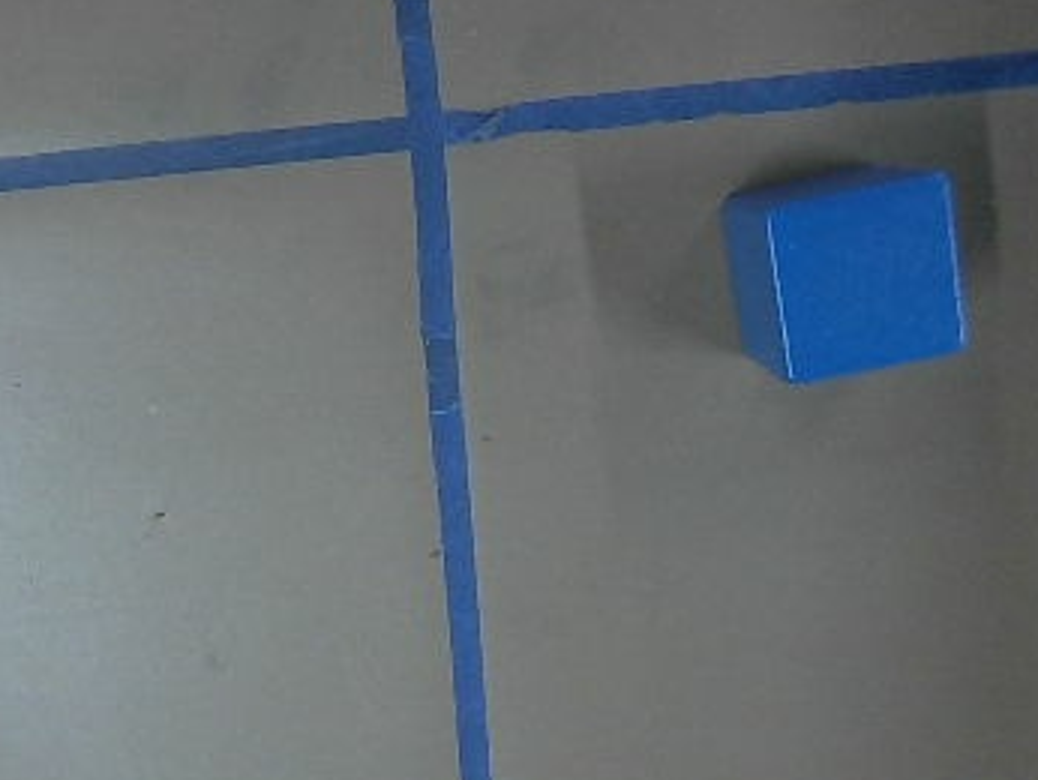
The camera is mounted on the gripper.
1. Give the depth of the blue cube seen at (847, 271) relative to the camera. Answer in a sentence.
The blue cube seen at (847, 271) sits 14.6 in from the camera.
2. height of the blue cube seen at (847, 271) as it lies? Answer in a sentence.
The blue cube seen at (847, 271) rises 2.1 in from the floor.
